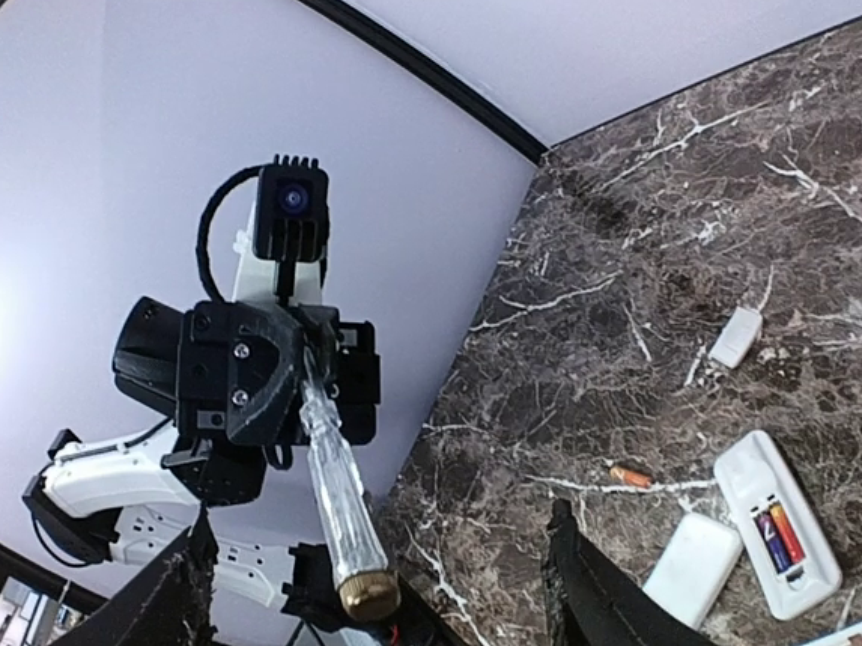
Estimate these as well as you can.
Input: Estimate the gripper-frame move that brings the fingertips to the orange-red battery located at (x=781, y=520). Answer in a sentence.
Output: Measured from the fingertips in the gripper's own frame, the orange-red battery located at (x=781, y=520) lies 25.3 cm to the right, 14.0 cm down and 8.4 cm forward.
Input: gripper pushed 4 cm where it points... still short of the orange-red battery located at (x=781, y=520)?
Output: yes
